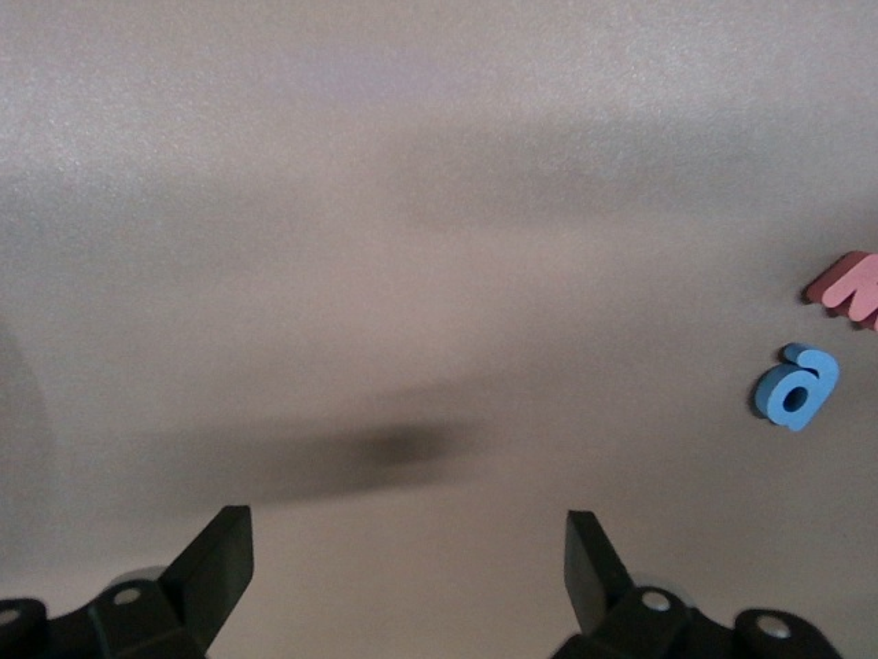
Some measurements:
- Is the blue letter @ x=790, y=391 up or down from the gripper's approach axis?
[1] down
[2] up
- [2] up
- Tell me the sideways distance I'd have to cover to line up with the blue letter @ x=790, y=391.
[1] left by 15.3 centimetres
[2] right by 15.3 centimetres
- [2] right by 15.3 centimetres
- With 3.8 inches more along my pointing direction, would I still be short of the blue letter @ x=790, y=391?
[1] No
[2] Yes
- [1] No
